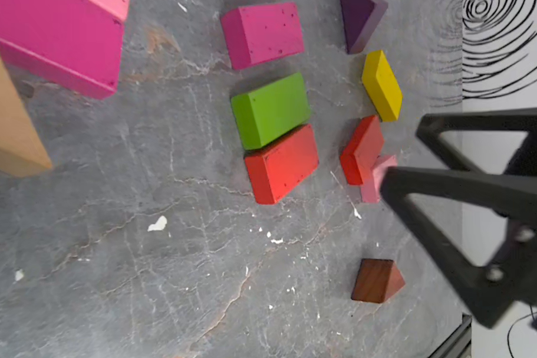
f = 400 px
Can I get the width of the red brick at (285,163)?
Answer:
Approximately 3.2 cm.
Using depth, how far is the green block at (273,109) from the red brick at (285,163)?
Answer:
I get 3.1 cm.
